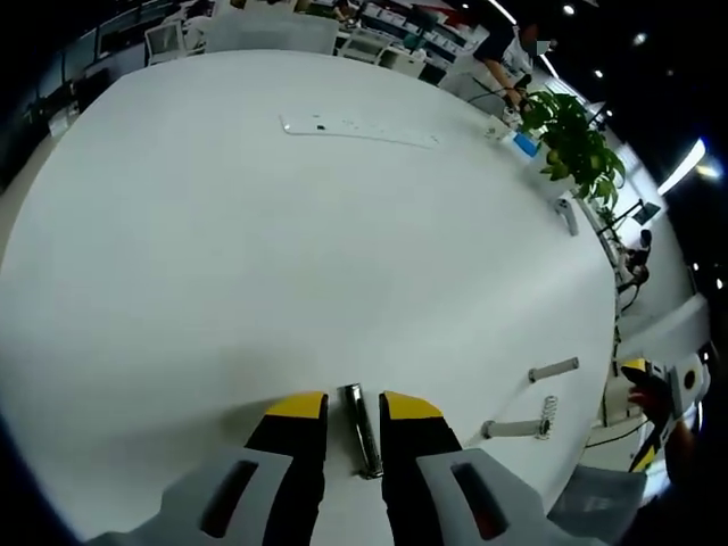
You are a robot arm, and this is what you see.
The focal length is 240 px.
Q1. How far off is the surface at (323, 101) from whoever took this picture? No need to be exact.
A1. 0.30 metres

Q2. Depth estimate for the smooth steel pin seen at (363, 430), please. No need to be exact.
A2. 0.12 metres

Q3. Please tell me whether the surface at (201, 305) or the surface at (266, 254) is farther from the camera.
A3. the surface at (266, 254)

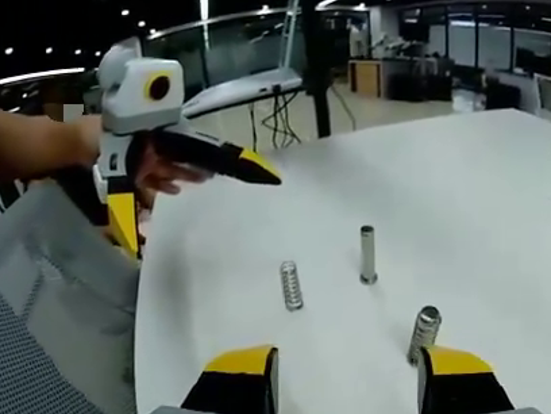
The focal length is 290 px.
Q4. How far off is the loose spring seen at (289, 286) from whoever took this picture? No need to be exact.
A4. 0.25 metres

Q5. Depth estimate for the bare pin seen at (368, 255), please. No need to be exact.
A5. 0.23 metres

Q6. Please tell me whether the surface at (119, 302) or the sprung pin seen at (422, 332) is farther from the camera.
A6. the surface at (119, 302)

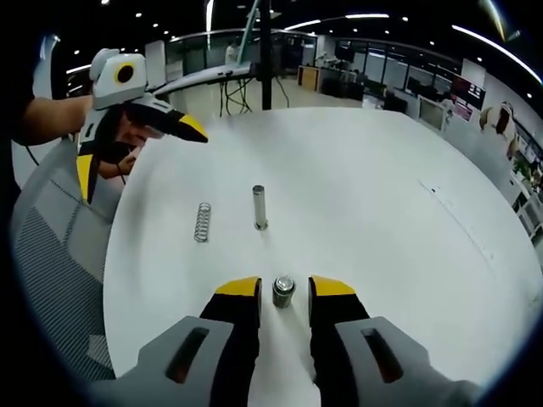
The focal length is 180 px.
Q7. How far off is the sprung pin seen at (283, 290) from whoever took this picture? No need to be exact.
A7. 0.11 metres

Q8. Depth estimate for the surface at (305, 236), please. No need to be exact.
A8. 0.20 metres

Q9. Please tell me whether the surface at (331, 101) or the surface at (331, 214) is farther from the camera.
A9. the surface at (331, 101)

